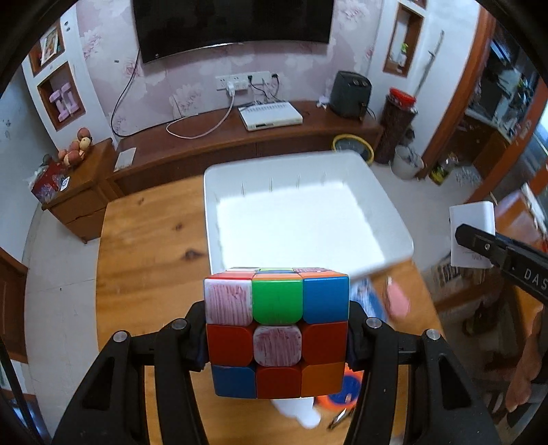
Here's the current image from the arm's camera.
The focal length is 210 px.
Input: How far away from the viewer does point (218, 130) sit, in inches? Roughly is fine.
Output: I'd estimate 40 in.
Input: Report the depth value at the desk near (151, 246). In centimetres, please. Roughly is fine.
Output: The desk near (151, 246) sits about 35 cm away.
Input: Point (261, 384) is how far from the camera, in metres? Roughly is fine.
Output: 0.06 m.
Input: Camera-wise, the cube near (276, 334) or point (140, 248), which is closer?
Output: The closer one is the cube near (276, 334).
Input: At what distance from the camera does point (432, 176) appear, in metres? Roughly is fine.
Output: 1.43 m or so.
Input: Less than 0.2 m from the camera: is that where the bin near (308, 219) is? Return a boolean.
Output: False
